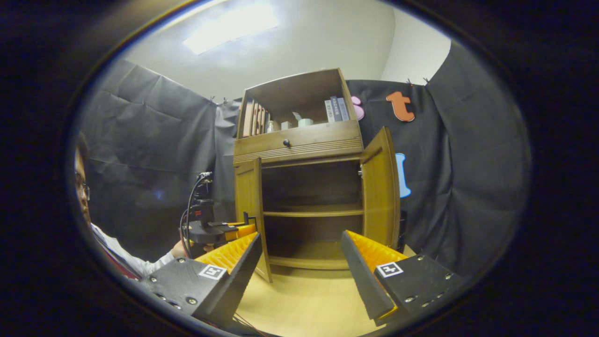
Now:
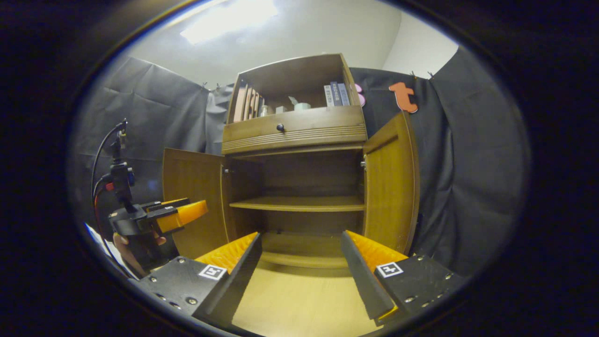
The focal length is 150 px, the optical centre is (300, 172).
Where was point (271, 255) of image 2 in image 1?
[280, 259]
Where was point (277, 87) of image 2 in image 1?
[281, 102]
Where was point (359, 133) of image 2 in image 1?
[356, 145]
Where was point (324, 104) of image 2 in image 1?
[325, 118]
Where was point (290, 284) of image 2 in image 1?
[297, 285]
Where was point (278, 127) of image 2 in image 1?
[284, 142]
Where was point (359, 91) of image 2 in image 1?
[358, 104]
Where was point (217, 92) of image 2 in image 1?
[224, 107]
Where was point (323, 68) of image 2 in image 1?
[322, 83]
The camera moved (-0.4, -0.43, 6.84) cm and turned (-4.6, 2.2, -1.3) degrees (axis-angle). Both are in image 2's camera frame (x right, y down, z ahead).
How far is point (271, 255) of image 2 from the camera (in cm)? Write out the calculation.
Same point in image 1: (280, 259)
Lens distortion: too large to triangulate
Estimated depth ≈ 60.7 cm
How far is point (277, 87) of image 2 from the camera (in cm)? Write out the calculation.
Same point in image 1: (281, 102)
Lens distortion: too large to triangulate
Estimated depth ≈ 86.3 cm
